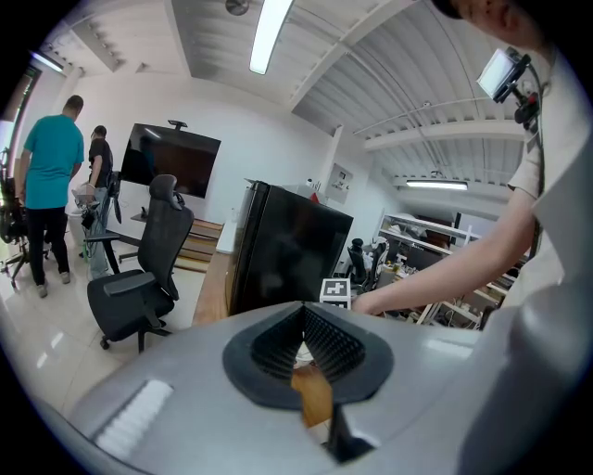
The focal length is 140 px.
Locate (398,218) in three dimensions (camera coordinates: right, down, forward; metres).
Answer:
(2.483, -0.458, 3.060)

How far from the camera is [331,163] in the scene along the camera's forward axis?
6.836 ft

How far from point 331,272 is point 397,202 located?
399.4 cm

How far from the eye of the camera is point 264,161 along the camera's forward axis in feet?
5.909

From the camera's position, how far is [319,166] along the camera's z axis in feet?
7.104

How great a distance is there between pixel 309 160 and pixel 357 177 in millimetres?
973

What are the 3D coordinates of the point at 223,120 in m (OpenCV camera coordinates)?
(-1.006, -1.551, 1.403)

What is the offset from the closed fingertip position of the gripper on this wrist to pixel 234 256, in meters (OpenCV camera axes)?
(-0.222, 0.012, 0.326)

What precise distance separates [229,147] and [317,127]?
144.9cm

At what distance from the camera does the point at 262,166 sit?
1.808 m

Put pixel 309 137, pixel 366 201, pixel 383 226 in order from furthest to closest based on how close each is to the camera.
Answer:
1. pixel 383 226
2. pixel 366 201
3. pixel 309 137

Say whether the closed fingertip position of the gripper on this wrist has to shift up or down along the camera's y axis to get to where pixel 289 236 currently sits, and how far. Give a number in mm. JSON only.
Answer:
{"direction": "up", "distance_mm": 55}

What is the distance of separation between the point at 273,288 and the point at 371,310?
0.308 metres

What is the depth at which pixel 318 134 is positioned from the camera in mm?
2018

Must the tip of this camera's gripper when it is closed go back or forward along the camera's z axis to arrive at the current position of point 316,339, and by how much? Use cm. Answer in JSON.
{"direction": "back", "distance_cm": 2.2}

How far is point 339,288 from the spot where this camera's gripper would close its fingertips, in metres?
0.216

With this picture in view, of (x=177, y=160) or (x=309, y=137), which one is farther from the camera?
(x=309, y=137)

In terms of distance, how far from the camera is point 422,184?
200.9 centimetres

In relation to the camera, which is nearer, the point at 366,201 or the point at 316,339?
the point at 316,339

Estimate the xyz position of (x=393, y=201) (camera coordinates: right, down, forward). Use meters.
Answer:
(2.504, -0.936, 3.277)

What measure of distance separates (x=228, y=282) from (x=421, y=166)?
11.793 feet

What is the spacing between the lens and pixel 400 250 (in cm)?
273.9

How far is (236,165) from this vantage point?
1666mm

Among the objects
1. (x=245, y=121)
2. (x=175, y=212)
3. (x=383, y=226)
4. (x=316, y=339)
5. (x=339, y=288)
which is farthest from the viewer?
(x=383, y=226)

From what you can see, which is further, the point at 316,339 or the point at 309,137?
the point at 309,137

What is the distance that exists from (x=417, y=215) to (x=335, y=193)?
342.4cm

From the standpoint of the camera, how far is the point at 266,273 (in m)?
0.424
